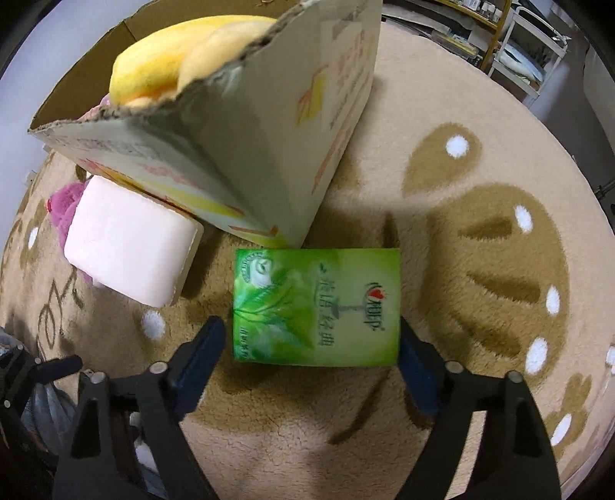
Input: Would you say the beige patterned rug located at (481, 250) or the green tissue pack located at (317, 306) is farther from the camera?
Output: I'd go with the beige patterned rug.
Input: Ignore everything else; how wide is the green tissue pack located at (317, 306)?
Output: roughly 5.0 centimeters
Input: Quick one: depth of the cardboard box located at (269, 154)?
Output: I'd say 5.4 centimeters.
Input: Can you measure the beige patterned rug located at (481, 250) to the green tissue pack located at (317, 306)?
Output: 11.2 centimeters
